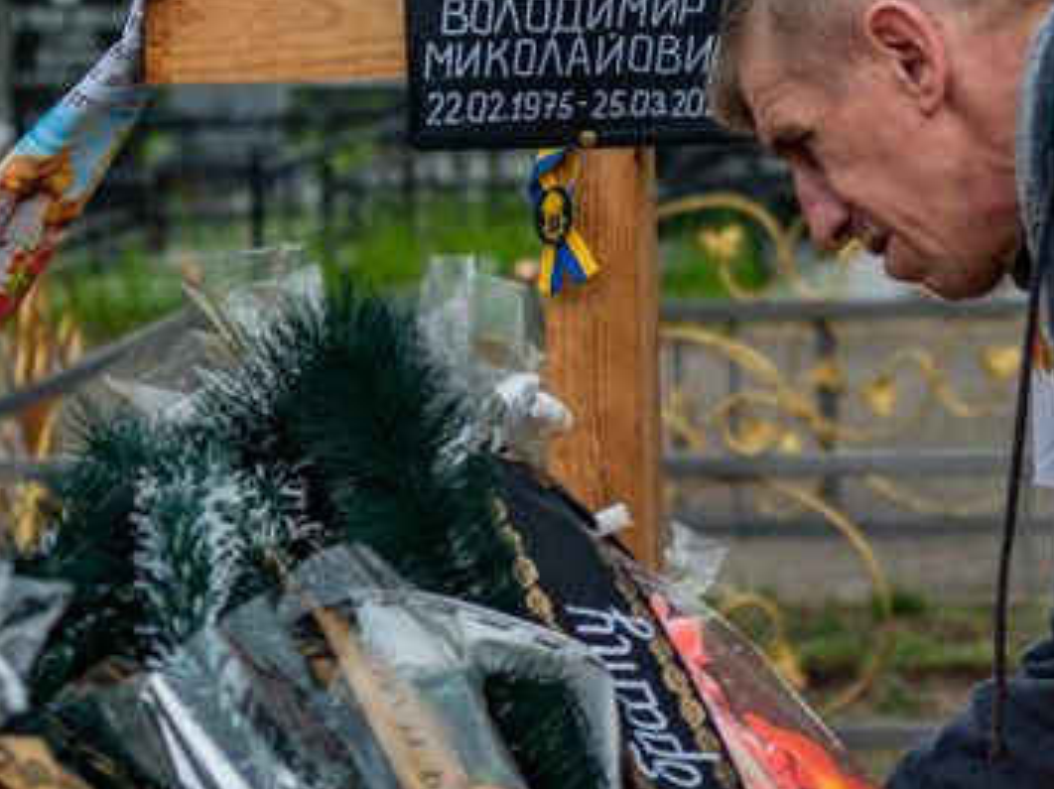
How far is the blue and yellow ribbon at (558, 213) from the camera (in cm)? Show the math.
Edge pixels: (553, 149), (570, 292)
True size ≈ 13.3 cm
Size in pixels = √((570 − 553)² + (292 − 149)²) = 144 px
Focal length ≈ 3830 px
Distance from the camera = focal length × true size ÷ size in pixels = 3830 × 13.3 ÷ 144 = 353.7 cm
